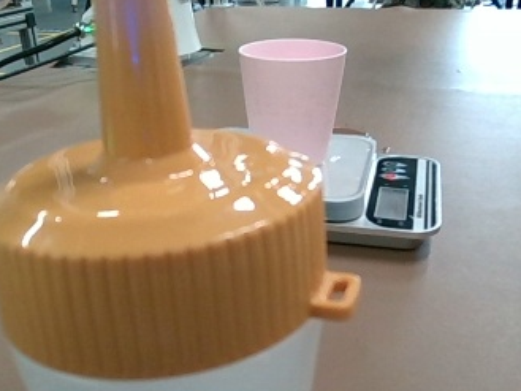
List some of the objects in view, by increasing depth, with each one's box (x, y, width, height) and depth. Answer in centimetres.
- pink plastic cup: [239, 38, 108, 125], 41.2 cm
- digital kitchen scale: [325, 133, 117, 117], 44.6 cm

